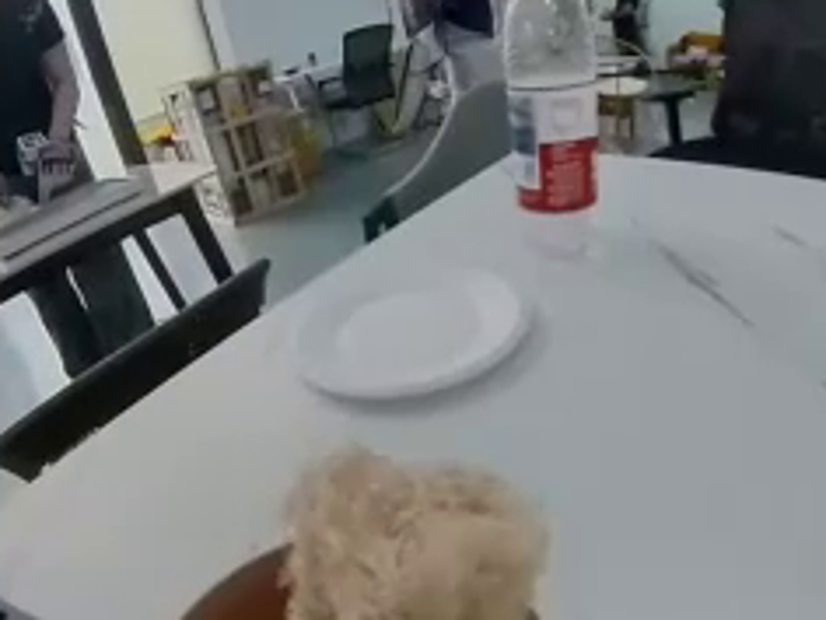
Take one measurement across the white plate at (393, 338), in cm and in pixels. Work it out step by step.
Physical size ≈ 14.4 cm
Edge pixels: (295, 345), (525, 324)
Apparent size = sqrt((525 - 295)^2 + (345 - 324)^2) = 231 px
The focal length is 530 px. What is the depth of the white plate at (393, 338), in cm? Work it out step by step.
Depth = focal length * physical size / apparent size = 530 * 14.4 / 231 = 33.0 cm
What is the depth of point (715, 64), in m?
5.234
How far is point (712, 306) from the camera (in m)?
0.303
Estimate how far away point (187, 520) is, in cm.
24.3
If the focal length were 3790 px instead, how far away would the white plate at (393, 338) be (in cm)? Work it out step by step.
Depth = focal length * physical size / apparent size = 3790 * 14.4 / 231 = 236.3 cm
